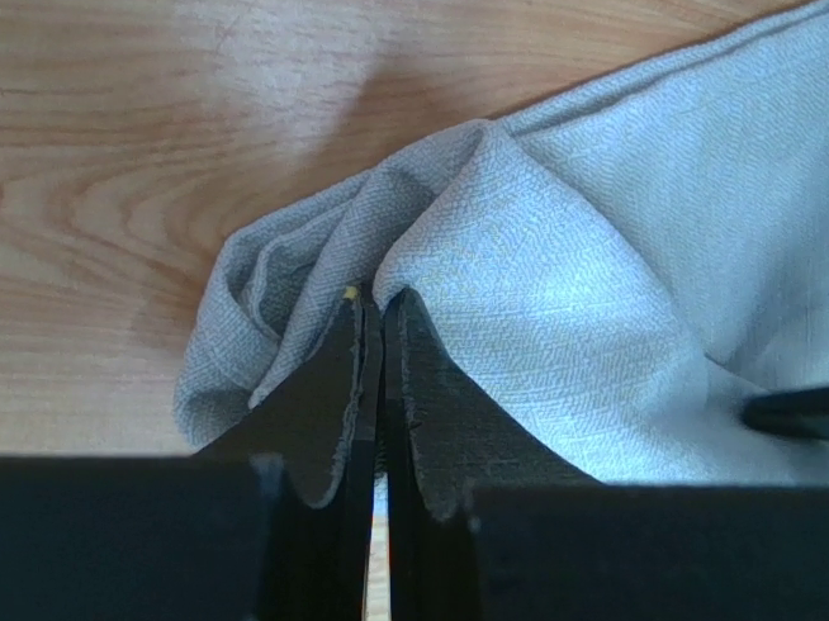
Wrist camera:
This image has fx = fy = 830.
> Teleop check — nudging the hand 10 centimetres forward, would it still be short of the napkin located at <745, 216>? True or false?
false
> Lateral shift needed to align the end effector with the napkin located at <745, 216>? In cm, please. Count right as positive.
+8.9
